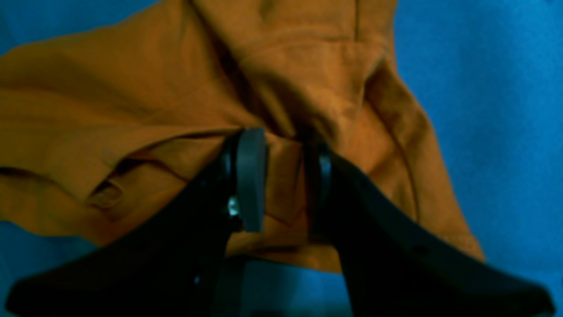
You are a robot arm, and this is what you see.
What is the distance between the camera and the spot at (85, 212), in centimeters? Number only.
12.4
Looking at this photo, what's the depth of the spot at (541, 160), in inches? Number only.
4.4
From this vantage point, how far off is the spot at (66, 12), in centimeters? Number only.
15.6
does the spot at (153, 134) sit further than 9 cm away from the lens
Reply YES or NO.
YES.
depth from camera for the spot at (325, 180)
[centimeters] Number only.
8.6
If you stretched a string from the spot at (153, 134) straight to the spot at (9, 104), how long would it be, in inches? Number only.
3.2
